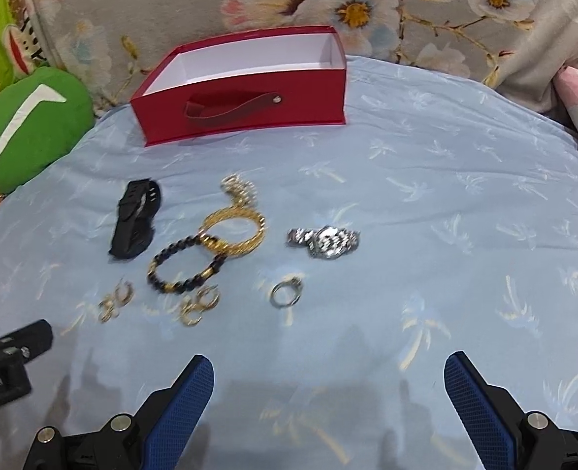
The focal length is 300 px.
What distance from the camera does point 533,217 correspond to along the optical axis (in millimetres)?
256

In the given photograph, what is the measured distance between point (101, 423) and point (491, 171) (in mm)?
475

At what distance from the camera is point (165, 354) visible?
0.183 meters

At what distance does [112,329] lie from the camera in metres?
0.200

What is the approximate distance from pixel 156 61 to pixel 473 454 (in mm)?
794

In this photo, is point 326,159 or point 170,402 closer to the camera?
point 170,402

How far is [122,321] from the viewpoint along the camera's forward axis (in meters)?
0.205

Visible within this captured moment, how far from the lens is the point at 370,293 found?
0.204m

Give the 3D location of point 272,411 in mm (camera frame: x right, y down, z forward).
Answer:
(-12, 97, 149)

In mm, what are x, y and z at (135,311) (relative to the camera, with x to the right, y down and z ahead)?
(-121, 55, 211)

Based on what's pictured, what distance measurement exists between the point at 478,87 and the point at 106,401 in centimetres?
76.1

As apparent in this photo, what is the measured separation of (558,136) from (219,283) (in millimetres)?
682

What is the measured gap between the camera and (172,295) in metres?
0.220

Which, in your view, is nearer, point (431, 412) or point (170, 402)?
point (170, 402)

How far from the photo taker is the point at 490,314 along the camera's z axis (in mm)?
178

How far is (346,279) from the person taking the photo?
216 mm

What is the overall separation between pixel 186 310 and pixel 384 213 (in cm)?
18.8

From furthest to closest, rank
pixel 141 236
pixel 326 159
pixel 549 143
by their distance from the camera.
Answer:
pixel 549 143
pixel 326 159
pixel 141 236

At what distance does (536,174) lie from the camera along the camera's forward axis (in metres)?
0.328

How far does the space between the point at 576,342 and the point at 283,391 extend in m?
0.224

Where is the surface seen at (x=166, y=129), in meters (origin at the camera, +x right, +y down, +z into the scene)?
(-0.197, -0.171, 0.441)

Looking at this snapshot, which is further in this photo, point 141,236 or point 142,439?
point 141,236

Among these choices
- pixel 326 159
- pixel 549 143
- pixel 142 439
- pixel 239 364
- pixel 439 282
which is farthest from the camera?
pixel 549 143
